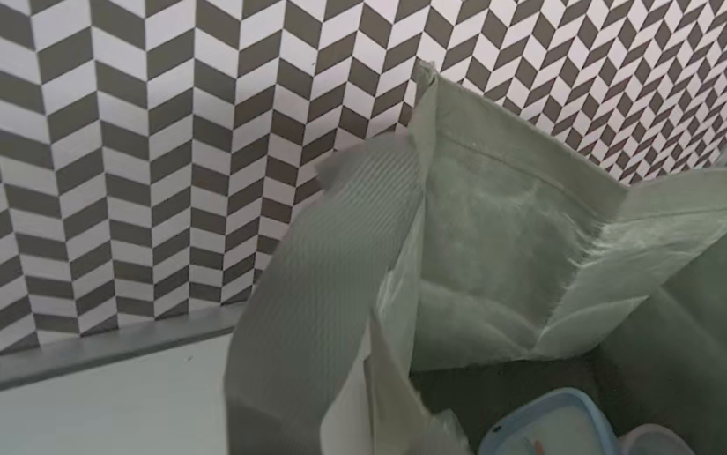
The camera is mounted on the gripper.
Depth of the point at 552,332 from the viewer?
37.4 cm
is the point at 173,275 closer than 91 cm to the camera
yes
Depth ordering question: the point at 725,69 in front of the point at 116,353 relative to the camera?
no
